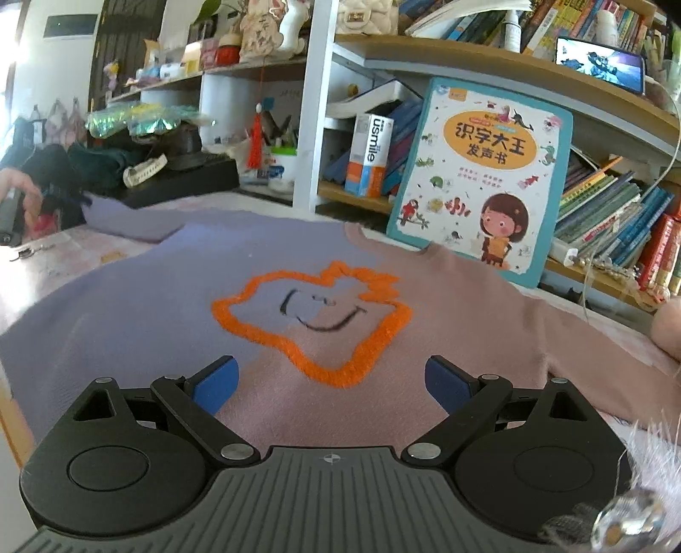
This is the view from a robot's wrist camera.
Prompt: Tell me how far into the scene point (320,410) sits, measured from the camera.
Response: 0.169 m

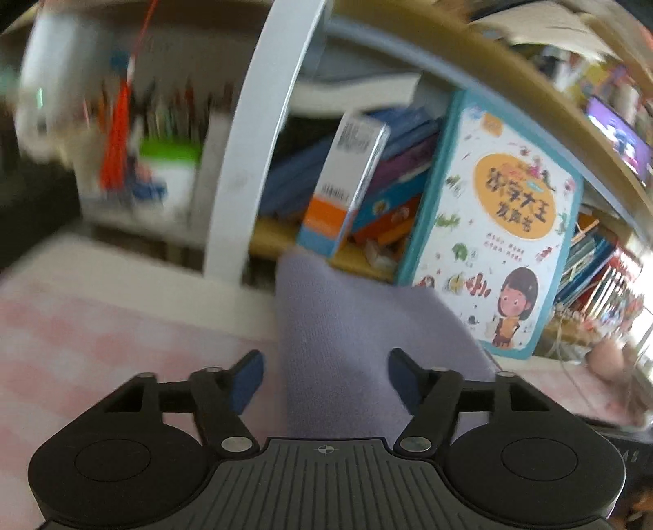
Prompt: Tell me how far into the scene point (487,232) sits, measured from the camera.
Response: 0.310 m

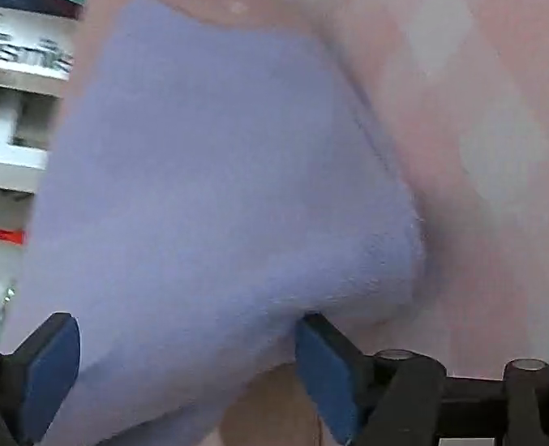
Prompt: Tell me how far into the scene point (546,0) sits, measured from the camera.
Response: 0.129 m

